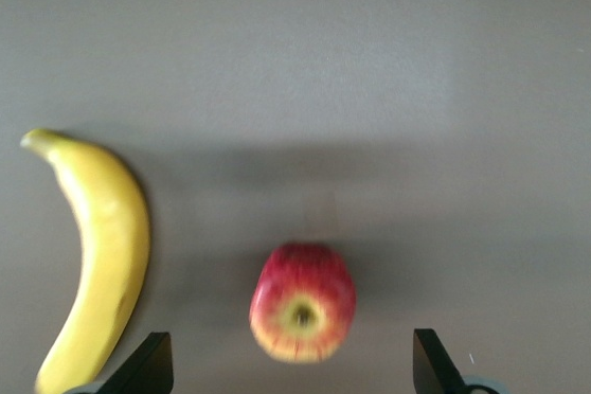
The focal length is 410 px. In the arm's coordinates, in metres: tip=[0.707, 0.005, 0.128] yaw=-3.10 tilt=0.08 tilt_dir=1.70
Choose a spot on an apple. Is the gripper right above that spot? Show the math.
Apple: at (302, 309)
Going straight down, the gripper lands at: (303, 263)
Error right in the picture ≈ -0.001 m
Error up in the picture ≈ -0.025 m
Picture right, in the arm's axes = (cos(yaw), sin(yaw)) = (cos(-3.10), sin(-3.10)) = (-0.999, -0.042)
Picture up, in the arm's axes = (-sin(yaw), cos(yaw)) = (0.042, -0.999)
Move = error right × picture right + error up × picture up = -0.001 × (-0.999, -0.042) + (-0.025) × (0.042, -0.999) = (0.000, 0.025) m
New position = tip + move = (0.707, 0.005) + (0.000, 0.025) = (0.707, 0.030) m
Length of the move = √(0.000² + 0.025²) = 0.025 m
Lined up (within 0.02 m)? 0.025 ≥ 0.02, so no
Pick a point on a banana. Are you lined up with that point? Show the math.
Banana: at (102, 191)
Going straight down, the gripper lands at: (303, 263)
Error right in the picture ≈ -0.131 m
Error up in the picture ≈ 0.042 m
Picture right, in the arm's axes = (cos(yaw), sin(yaw)) = (cos(-3.10), sin(-3.10)) = (-0.999, -0.042)
Picture up, in the arm's axes = (-sin(yaw), cos(yaw)) = (0.042, -0.999)
Move = error right × picture right + error up × picture up = -0.131 × (-0.999, -0.042) + 0.042 × (0.042, -0.999) = (0.133, -0.036) m
New position = tip + move = (0.707, 0.005) + (0.133, -0.036) = (0.840, -0.031) m
Length of the move = √(0.133² + (-0.036)²) = 0.138 m
Lined up (within 0.02 m)? 0.138 ≥ 0.02, so no
